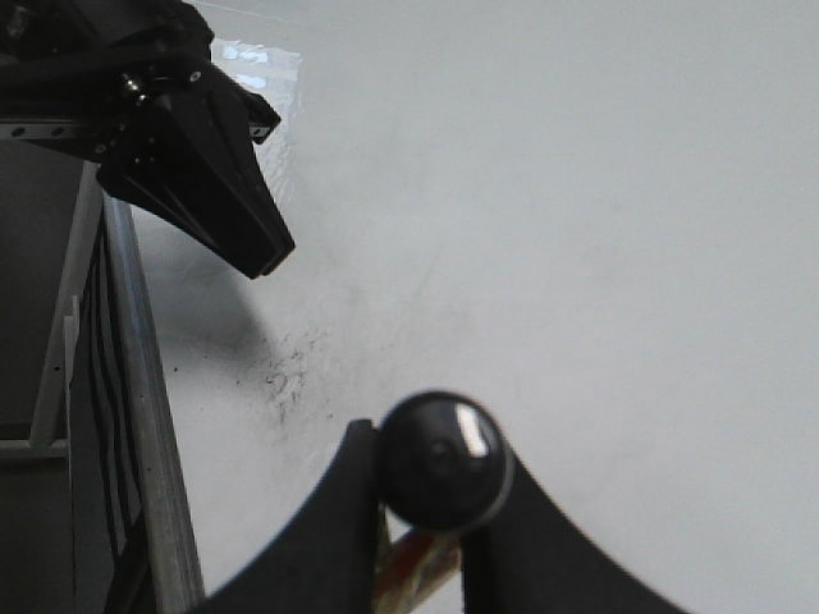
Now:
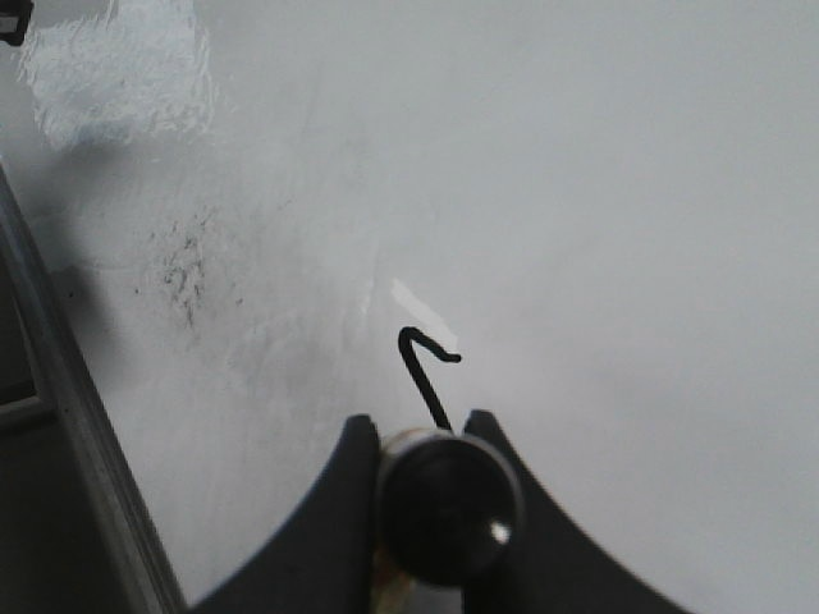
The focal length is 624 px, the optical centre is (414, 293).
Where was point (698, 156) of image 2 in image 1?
[738, 404]
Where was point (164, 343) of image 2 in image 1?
[253, 433]
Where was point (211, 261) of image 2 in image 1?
[313, 375]
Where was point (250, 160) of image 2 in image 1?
[365, 303]
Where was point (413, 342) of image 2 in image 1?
hidden
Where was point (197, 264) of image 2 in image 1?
[299, 374]
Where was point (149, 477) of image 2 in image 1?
[210, 549]
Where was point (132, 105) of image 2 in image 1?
hidden
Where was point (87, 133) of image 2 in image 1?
hidden
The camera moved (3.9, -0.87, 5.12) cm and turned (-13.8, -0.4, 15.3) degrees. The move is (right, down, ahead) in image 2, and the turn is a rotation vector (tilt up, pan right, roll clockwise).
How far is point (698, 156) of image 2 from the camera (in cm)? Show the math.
Match in image 1: (738, 404)
Lens distortion: small
Without the rotation = (738, 404) rotated by (13.8, 0.4, -15.3) degrees = (742, 164)
Shift in x = 742 - 698 = 44 px
Pixels from centre = 742 - 414 = 328 px
Depth = (focal length * move right - pixels from centre * move ahead) / shift = (624 * 3.9 - 328 * 5.12) / 44 = (2433.6 - 1679.36) / 44 = 754.24 / 44 = 17.1 cm
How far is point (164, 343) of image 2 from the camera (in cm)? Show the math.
Match in image 1: (253, 433)
Lens distortion: small
Without the rotation = (253, 433) rotated by (13.8, 0.4, -15.3) degrees = (284, 318)
Shift in x = 284 - 164 = 120 px
Pixels from centre = 284 - 414 = -130 px
Depth = (focal length * move right - pixels from centre * move ahead) / shift = (624 * 3.9 - (-130) * 5.12) / 120 = (2433.6 - (-665.6)) / 120 = 3099.2 / 120 = 25.8 cm
